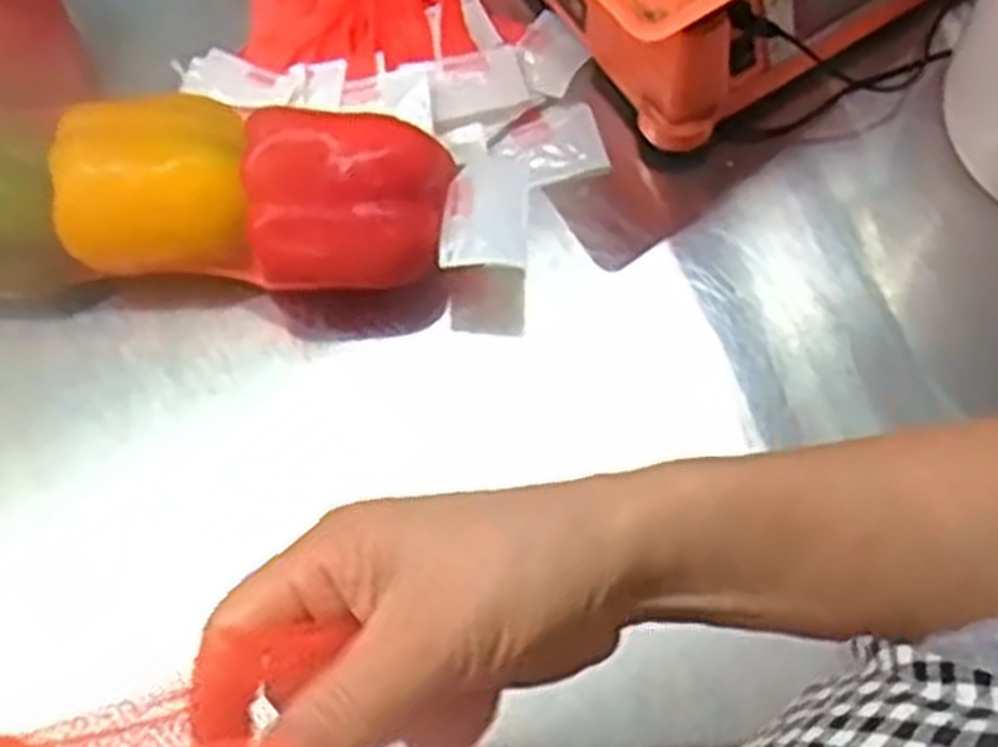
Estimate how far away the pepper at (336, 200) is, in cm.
54.3
